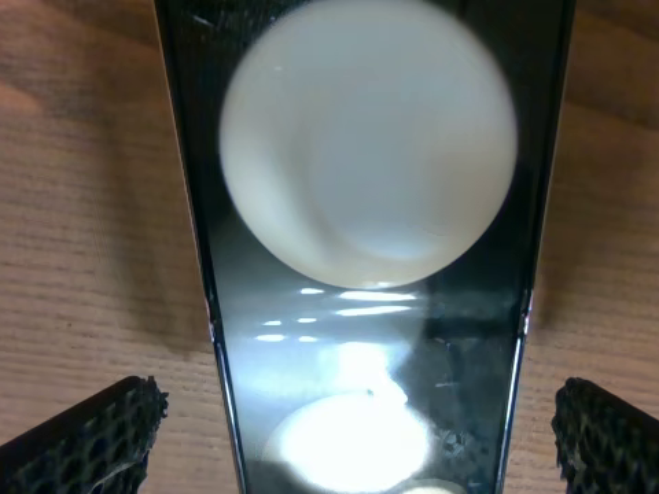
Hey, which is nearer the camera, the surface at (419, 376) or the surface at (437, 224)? the surface at (437, 224)
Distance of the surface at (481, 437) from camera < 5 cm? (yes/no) no
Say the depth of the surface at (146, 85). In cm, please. 8.9 cm
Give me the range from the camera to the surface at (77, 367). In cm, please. 11.5 cm
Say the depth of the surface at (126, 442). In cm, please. 8.7 cm
